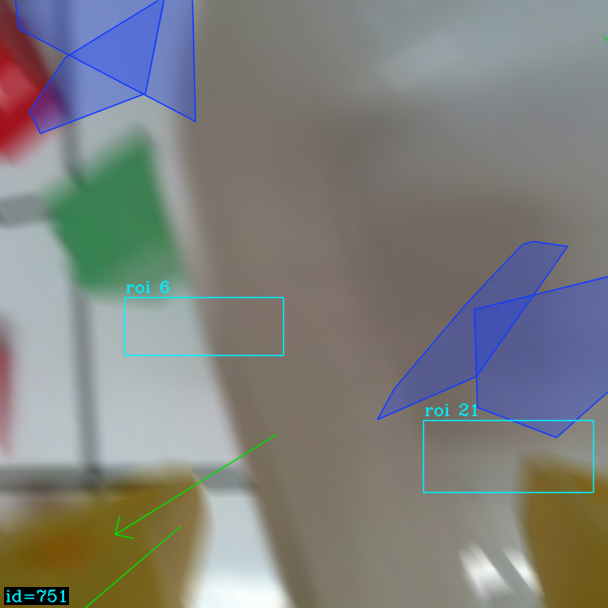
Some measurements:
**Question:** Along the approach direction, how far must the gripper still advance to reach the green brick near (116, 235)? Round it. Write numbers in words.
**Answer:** six centimetres

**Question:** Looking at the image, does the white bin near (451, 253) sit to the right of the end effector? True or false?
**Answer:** true

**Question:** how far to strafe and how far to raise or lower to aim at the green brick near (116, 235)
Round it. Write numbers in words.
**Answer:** left by seven centimetres; up by three centimetres

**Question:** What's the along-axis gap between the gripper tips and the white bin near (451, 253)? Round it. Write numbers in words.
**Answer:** seven centimetres

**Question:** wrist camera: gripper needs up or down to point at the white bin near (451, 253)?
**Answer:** up

